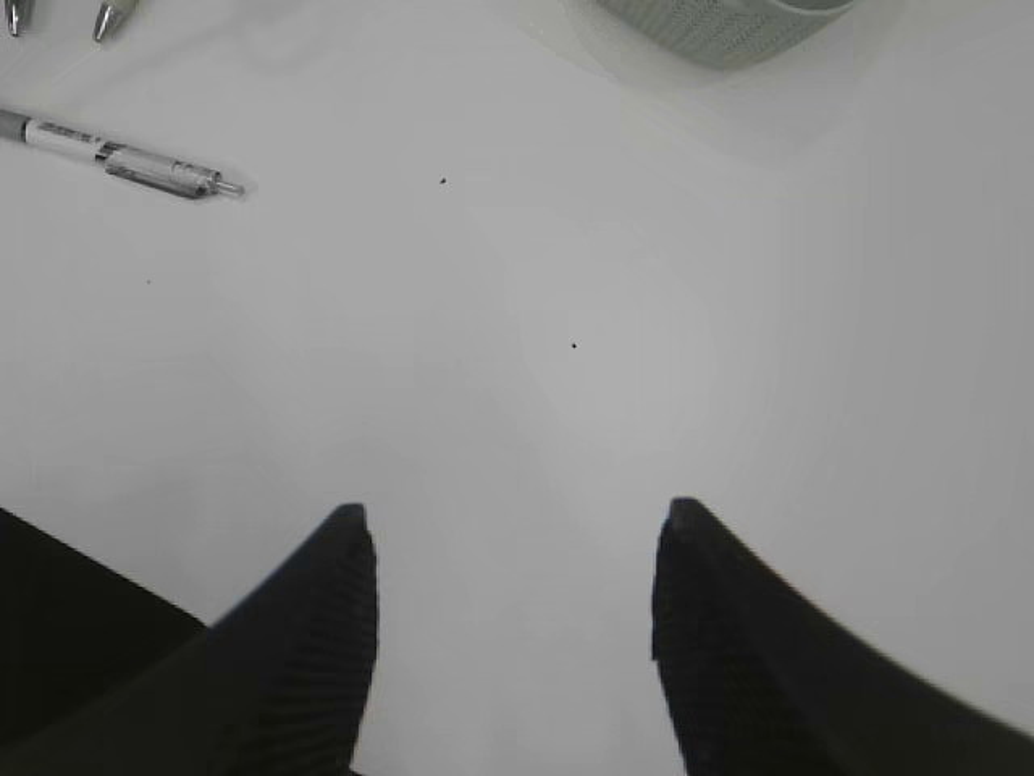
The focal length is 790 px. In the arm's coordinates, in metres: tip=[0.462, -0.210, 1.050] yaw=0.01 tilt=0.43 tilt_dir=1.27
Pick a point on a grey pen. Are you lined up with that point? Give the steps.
Grey pen: pixel (155, 170)
Going straight down, the gripper lands at: (423, 402)
Error right in the picture ≈ -0.122 m
Error up in the picture ≈ 0.109 m
Picture right, in the arm's axes = (cos(yaw), sin(yaw)) = (cos(0.01), sin(0.01)) = (1.000, 0.010)
Picture up, in the arm's axes = (-sin(yaw), cos(yaw)) = (-0.010, 1.000)
Move = error right · picture right + error up · picture up = -0.122 · (1.000, 0.010) + 0.109 · (-0.010, 1.000) = (-0.123, 0.108) m
New position = tip + move = (0.462, -0.210) + (-0.123, 0.108) = (0.339, -0.102) m
Length of the move = √((-0.123)² + 0.108²) = 0.164 m
Lined up (within 0.02 m)? 0.164 ≥ 0.02, so no
